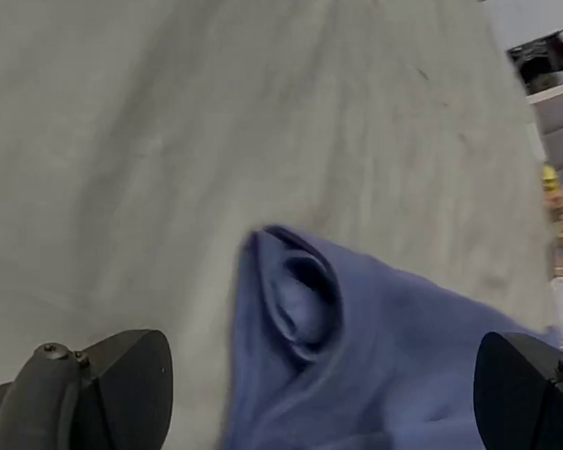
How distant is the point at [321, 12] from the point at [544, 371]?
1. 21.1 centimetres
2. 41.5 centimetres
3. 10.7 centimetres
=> 1
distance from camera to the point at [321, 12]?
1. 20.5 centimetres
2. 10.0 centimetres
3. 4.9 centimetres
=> 1
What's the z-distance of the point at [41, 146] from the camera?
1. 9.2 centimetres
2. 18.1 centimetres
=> 1
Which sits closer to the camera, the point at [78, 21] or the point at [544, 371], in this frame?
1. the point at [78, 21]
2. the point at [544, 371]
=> 2
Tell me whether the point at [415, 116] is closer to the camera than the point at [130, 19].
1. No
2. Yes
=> 1
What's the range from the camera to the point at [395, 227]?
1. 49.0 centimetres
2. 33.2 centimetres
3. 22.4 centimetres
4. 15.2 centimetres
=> 3
